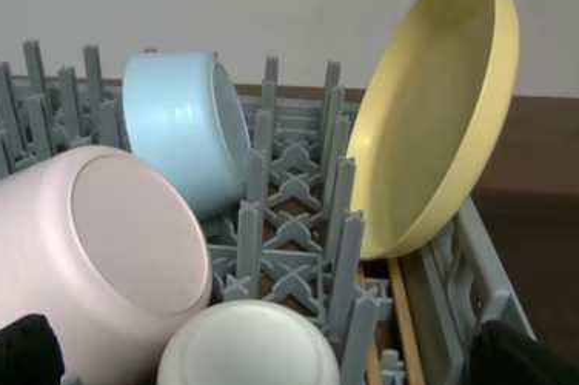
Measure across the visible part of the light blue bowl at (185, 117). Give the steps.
True span ≈ 10.5 cm
Edge pixels: (168, 53), (208, 216)
Span in the image = sqrt((208 - 168)^2 + (216 - 53)^2) = 168 px
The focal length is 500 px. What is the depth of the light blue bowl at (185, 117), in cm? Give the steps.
Depth = focal length * true span / span in the image = 500 * 10.5 / 168 = 31.2 cm
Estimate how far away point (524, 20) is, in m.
0.586
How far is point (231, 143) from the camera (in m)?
0.307
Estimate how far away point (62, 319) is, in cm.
18.6
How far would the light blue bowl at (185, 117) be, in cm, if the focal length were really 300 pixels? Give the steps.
Depth = focal length * true span / span in the image = 300 * 10.5 / 168 = 18.8 cm
